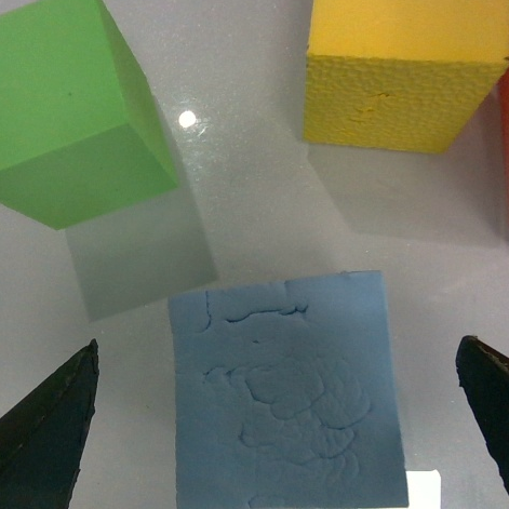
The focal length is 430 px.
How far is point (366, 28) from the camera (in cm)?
13.7
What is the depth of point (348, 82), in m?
0.15
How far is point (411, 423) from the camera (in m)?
0.17
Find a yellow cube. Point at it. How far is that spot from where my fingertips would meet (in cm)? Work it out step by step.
Where the fingertips would meet: pixel (257, 351), depth ≈ 10.0 cm
Yellow cube: pixel (407, 66), depth ≈ 13.5 cm
Forward = object depth - fingertip depth = 13.5 - 10.0 = 3.5 cm
Right of the fingertips ≈ 5.0 cm
Down from the fingertips ≈ -8.2 cm
Straight-line distance = √(forward² + right² + down²) = √(3.5² + 5.0² + (-8.2)²) = 10.2 cm
